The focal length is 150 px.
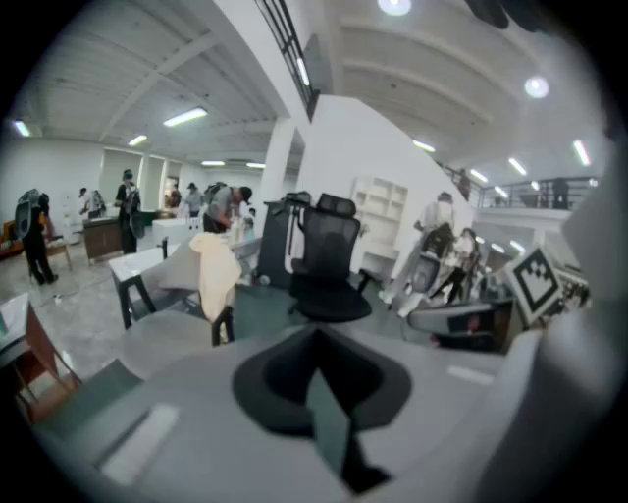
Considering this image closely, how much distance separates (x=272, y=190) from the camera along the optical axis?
6.581 feet

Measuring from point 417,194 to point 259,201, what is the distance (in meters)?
2.943

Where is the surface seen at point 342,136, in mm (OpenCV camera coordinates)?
(558, -2359, 2497)

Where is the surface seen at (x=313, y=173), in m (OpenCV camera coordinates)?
(-0.034, -1.592, 2.741)

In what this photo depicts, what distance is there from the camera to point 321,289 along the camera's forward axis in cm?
106.1

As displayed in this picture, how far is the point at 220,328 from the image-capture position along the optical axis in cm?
38.4

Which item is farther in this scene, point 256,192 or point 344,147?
point 256,192

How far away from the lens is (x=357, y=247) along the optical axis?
237.6 cm

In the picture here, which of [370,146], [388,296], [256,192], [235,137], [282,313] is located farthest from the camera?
[256,192]

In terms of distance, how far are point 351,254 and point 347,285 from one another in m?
0.265

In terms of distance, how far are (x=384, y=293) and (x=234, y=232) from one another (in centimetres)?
228.5

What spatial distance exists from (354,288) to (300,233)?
855 mm

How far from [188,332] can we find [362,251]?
2341 millimetres

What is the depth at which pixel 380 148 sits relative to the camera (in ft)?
8.041

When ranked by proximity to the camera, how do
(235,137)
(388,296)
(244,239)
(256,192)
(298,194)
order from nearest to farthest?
(298,194), (244,239), (388,296), (235,137), (256,192)

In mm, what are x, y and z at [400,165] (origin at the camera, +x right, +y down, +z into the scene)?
(1708, -1749, 2458)

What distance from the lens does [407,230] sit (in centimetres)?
262.6

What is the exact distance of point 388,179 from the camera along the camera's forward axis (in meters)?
2.544

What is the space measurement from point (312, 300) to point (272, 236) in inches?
40.26

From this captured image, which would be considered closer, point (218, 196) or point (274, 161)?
point (218, 196)

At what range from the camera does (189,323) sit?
1.688ft

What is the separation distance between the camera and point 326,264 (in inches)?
47.47

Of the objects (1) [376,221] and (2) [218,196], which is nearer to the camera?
(2) [218,196]
